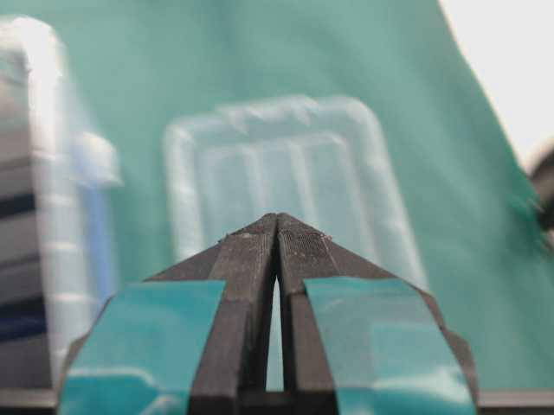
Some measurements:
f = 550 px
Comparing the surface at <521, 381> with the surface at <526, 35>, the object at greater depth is the surface at <526, 35>.
